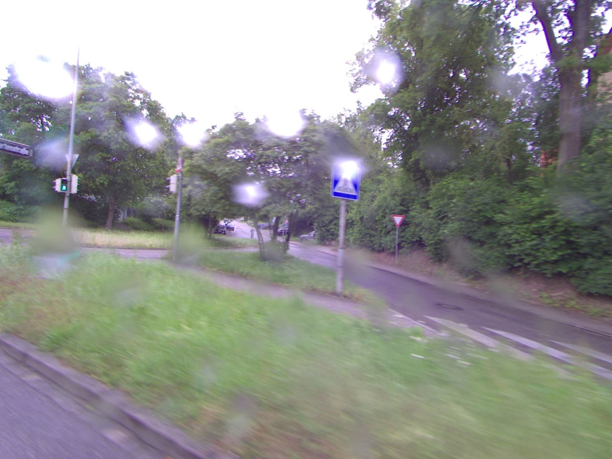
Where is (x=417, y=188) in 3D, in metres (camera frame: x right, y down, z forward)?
(7.50, -2.65, 25.30)

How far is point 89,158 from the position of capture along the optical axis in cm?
3419

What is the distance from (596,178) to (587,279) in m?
3.02

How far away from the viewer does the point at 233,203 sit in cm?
1267

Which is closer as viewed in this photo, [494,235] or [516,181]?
[494,235]

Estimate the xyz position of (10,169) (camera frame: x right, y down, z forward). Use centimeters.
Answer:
(-2542, -496, 3319)

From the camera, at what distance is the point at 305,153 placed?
11026mm

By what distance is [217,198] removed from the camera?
40.2 ft

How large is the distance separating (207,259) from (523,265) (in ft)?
38.2

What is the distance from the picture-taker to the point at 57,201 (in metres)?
35.2

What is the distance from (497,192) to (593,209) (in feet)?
16.5

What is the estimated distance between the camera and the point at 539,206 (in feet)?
41.1

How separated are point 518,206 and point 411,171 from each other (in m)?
14.7

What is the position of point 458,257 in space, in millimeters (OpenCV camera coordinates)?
(6829, 1201, 16646)

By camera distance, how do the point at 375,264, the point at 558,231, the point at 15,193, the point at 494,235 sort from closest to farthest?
the point at 558,231 → the point at 494,235 → the point at 375,264 → the point at 15,193

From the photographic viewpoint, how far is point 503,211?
1551cm

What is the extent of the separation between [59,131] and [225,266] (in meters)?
28.3

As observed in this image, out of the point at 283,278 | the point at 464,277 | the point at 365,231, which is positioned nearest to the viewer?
the point at 283,278

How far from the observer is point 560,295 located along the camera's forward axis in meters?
12.0

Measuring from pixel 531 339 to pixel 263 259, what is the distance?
8.78 metres

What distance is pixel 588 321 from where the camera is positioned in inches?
398

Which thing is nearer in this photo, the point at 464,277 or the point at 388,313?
the point at 388,313
